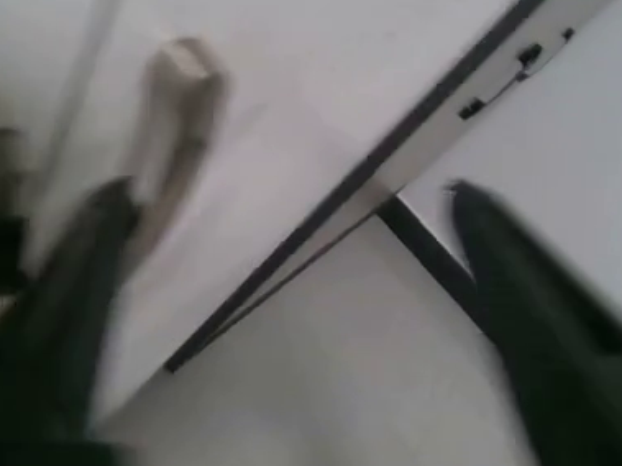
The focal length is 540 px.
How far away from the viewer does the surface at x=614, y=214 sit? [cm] Estimated at 100.4 centimeters.
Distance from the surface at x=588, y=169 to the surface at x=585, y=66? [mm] Around 181 millimeters, point to point.
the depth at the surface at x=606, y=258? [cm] Its depth is about 103.3 centimeters.
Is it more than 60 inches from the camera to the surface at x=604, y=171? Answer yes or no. no
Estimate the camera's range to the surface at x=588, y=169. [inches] Close to 39.3 inches.
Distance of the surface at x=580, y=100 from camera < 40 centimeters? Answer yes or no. no
